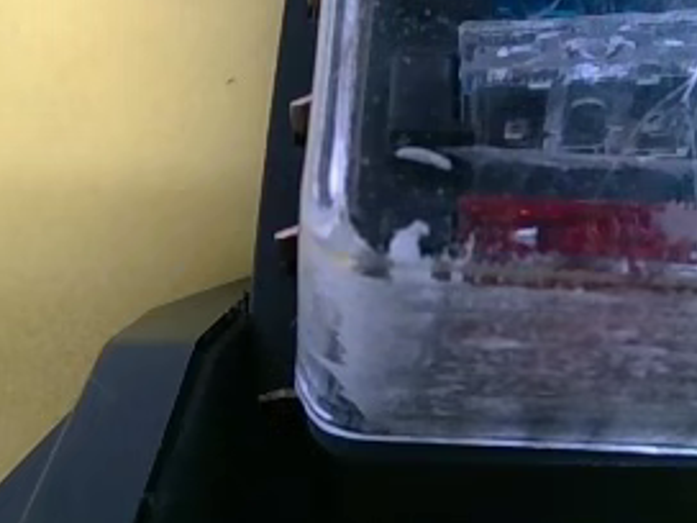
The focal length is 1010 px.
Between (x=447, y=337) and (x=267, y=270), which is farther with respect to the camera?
(x=267, y=270)

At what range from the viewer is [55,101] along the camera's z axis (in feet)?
0.377

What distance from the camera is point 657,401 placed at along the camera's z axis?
2.51 inches

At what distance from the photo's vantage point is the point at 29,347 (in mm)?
100

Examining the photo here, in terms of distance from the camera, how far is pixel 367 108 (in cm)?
6.2

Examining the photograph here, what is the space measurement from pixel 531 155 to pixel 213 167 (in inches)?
2.19

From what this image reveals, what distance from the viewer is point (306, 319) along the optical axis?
6.4 centimetres

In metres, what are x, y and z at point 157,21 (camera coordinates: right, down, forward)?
(-0.022, -0.028, 0.120)

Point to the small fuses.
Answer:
(598,229)

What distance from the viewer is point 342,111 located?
62 mm

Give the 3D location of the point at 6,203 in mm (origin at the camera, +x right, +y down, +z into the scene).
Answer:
(-35, -6, 108)

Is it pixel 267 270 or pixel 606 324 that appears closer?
pixel 606 324

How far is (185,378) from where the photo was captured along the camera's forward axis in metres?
0.069

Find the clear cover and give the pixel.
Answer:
(636, 1)

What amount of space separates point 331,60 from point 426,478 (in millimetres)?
29

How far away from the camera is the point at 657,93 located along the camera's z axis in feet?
0.203

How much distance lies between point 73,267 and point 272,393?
37 millimetres
